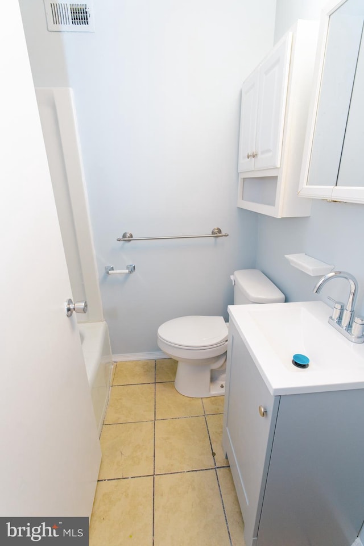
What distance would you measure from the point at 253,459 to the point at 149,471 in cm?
69

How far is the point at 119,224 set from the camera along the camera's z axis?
5.72ft

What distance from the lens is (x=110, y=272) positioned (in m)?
1.81

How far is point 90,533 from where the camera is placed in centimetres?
108

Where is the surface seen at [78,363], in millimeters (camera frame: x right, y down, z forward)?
(-412, 360, 1032)

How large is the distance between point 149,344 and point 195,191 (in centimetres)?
122

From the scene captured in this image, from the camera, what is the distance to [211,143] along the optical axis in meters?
1.63

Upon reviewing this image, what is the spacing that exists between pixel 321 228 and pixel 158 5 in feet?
4.85

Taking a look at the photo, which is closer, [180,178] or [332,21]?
[332,21]

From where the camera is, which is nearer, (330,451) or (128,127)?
(330,451)

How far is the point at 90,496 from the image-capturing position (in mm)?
1091

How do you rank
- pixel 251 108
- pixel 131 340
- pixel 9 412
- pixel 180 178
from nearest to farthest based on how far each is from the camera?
pixel 9 412
pixel 251 108
pixel 180 178
pixel 131 340

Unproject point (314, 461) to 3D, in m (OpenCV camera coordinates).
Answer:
(0.41, 0.58, 0.79)

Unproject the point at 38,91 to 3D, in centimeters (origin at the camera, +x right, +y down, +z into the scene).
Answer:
(-81, -103, 147)

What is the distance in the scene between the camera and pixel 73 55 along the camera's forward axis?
4.71 feet

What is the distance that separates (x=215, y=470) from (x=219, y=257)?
4.10 feet

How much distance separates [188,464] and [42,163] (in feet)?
4.90

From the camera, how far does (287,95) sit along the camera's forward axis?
1.05m

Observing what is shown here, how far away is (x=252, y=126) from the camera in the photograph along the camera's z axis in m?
1.38

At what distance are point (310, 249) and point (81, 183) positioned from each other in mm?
1372

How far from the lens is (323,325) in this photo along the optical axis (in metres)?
1.00

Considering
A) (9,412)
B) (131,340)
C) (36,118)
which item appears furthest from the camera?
(131,340)

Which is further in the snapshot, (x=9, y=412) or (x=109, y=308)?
(x=109, y=308)
